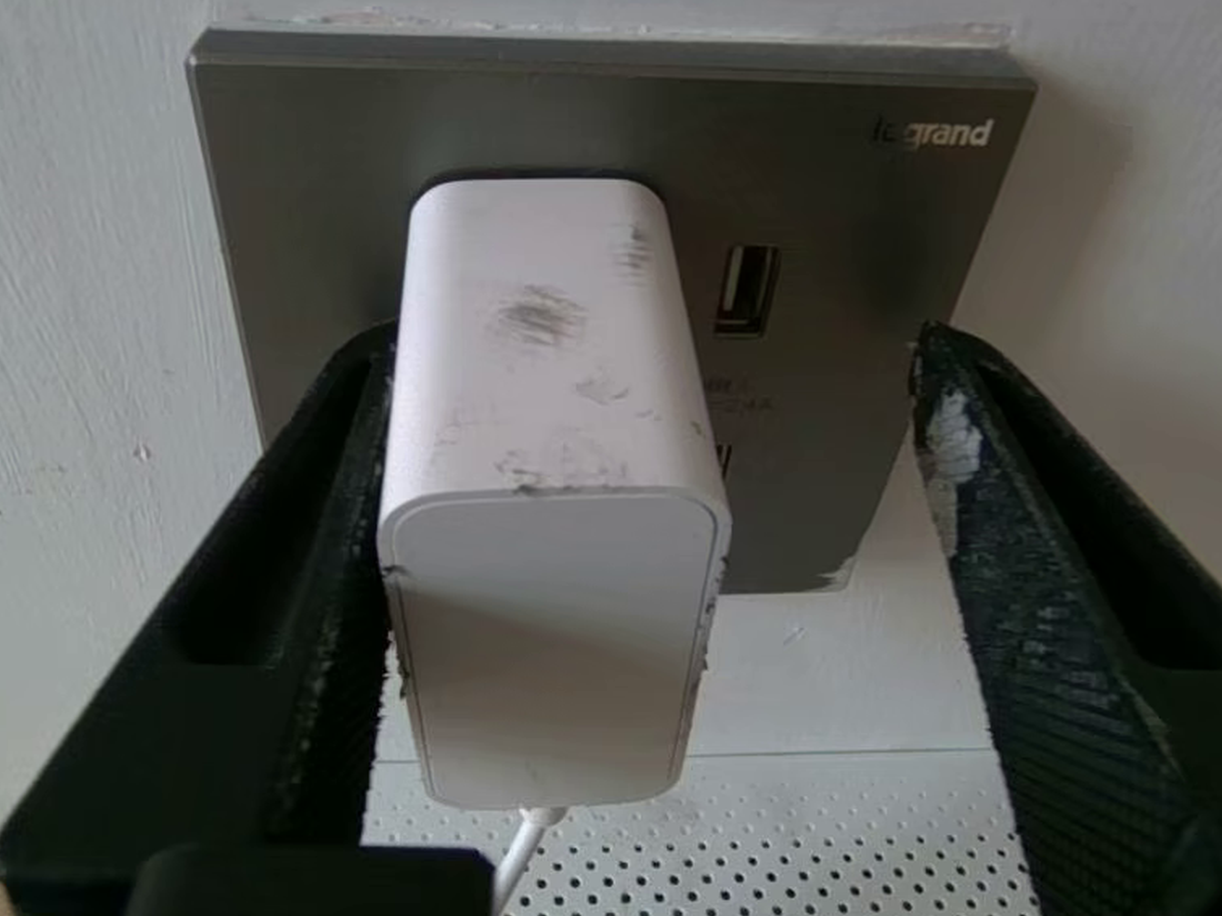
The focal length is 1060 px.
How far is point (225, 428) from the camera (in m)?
0.152
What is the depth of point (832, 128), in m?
0.112
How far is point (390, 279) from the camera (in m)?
0.122
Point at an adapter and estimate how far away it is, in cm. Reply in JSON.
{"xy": [547, 481], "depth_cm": 8.1}
